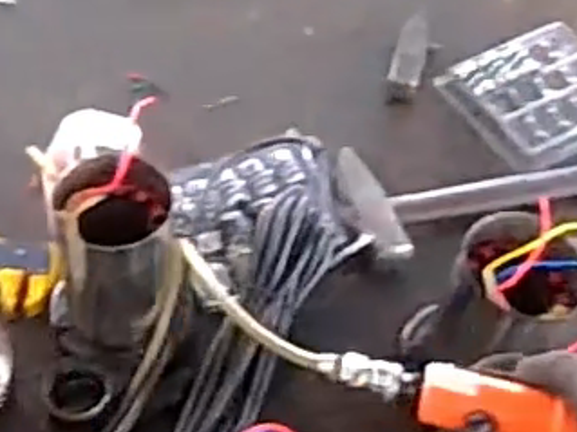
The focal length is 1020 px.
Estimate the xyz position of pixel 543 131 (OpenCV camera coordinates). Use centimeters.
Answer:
(25.6, -8.7, 106.5)

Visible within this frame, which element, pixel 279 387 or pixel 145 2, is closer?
pixel 279 387

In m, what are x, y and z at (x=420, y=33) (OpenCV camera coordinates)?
(0.139, -0.194, 1.095)

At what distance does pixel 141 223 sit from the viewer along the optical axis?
2.632 ft

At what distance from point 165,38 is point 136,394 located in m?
0.48

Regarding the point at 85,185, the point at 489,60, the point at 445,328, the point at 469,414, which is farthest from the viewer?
the point at 489,60

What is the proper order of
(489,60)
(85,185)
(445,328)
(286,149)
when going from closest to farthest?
(85,185), (445,328), (286,149), (489,60)

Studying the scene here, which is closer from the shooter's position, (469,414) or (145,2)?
(469,414)

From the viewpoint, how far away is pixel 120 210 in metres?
0.80

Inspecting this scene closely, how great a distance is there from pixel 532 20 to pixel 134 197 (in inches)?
23.74

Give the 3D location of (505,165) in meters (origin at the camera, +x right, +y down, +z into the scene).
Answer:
(0.216, -0.052, 1.056)

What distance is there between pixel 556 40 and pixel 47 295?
623mm

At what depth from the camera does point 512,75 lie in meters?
1.09

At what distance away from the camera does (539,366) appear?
2.113 ft

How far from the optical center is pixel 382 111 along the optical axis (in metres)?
1.11

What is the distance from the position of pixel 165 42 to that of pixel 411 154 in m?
0.30

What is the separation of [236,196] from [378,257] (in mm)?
142

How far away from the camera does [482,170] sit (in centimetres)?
105.7

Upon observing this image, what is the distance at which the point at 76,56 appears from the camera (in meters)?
1.12

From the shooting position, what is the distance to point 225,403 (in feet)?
2.57

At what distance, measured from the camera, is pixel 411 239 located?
3.115 ft

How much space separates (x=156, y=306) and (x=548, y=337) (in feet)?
0.98
